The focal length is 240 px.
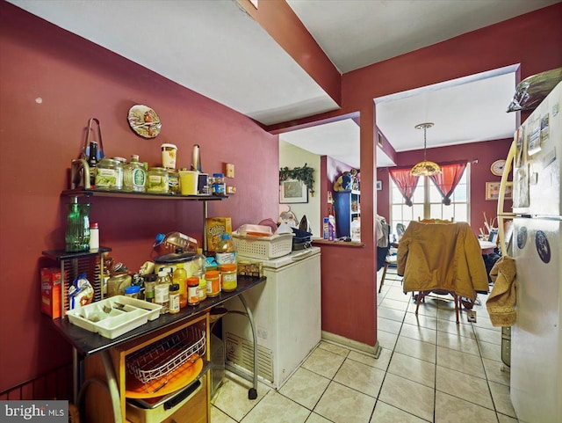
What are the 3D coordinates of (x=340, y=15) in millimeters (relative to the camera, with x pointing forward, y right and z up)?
(1449, 365, 1205)

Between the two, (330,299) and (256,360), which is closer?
(256,360)

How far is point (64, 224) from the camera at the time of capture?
116cm

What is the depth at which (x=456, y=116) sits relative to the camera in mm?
3248

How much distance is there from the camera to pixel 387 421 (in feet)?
4.39

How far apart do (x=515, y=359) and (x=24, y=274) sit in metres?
2.47

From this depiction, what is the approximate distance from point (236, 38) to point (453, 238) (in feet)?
8.12

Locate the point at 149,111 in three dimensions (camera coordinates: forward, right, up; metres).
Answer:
(1.47, -0.82, 0.62)

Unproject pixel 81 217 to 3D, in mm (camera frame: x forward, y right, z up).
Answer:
(1108, -941, -29)

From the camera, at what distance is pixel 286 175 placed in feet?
15.6

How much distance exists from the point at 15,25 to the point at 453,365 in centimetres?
328

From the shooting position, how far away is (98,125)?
1.27 m

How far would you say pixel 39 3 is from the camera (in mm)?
1000

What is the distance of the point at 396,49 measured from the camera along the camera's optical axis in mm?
1771

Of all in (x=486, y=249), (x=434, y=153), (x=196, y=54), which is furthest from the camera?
(x=434, y=153)

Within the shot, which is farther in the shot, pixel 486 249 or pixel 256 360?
pixel 486 249

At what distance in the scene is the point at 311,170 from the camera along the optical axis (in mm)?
4531

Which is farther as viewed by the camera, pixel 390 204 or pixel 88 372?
pixel 390 204

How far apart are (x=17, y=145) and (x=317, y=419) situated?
2037 mm

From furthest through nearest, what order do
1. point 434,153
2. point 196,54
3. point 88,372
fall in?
point 434,153 → point 196,54 → point 88,372

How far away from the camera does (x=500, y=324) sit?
127cm

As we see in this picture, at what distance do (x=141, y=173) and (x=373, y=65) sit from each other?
193 centimetres

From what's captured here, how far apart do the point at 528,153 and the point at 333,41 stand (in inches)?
53.3
